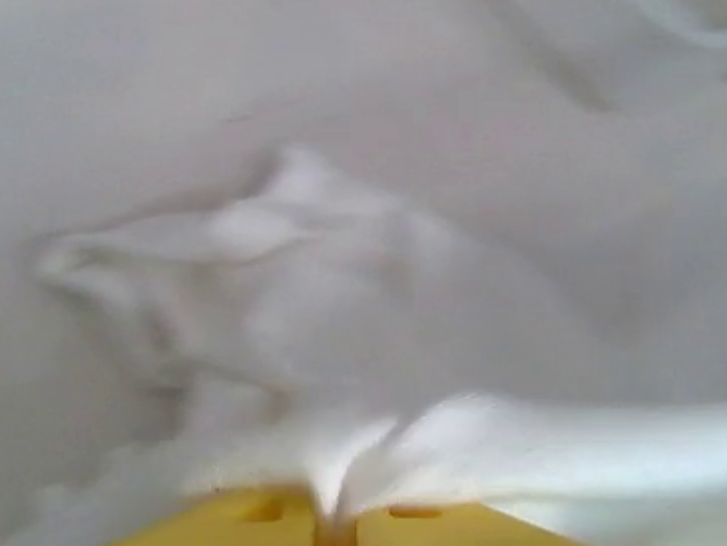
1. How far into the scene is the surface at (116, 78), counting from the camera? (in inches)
The depth is 17.4 in.
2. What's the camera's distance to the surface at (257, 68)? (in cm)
About 48.5 cm.
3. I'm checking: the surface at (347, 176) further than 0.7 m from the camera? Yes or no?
No
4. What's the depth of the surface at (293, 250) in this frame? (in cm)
41.5 cm or so.
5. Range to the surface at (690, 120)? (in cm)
Around 60.4 cm.
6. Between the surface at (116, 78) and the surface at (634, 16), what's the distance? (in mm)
It comes to 326 mm.
